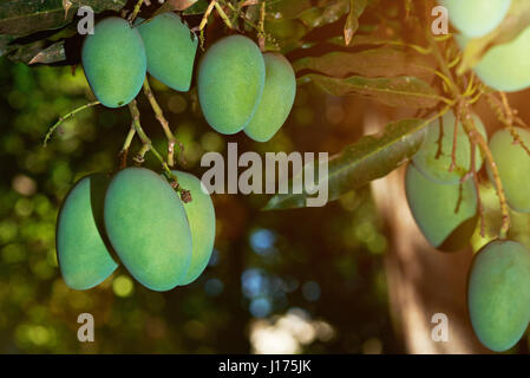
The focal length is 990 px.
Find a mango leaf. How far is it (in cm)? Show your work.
Position in the image: (362, 162)
Edges: (265, 209), (429, 122)
Span in the image = sqrt((429 - 265)**2 + (209 - 122)**2) = 186 px
Real span ~ 17.9 cm
Distance = focal length * real span / span in the image = 990 * 17.9 / 186 = 95.3 cm
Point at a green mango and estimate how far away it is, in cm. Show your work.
Position in the image: (148, 228)
Edges: (126, 169), (170, 288)
Span in the image = sqrt((170 - 126)**2 + (288 - 169)**2) = 127 px
Real span ~ 10.5 cm
Distance = focal length * real span / span in the image = 990 * 10.5 / 127 = 81.9 cm
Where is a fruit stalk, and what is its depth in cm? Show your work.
Position in the image: (473, 134)
Edges: (429, 30), (509, 228)
Span in the image = sqrt((509 - 429)**2 + (228 - 30)**2) = 214 px
Real span ~ 19.9 cm
Distance = focal length * real span / span in the image = 990 * 19.9 / 214 = 92.1 cm
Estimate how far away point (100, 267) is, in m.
0.862
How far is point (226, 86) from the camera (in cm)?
83.5
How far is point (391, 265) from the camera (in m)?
1.320
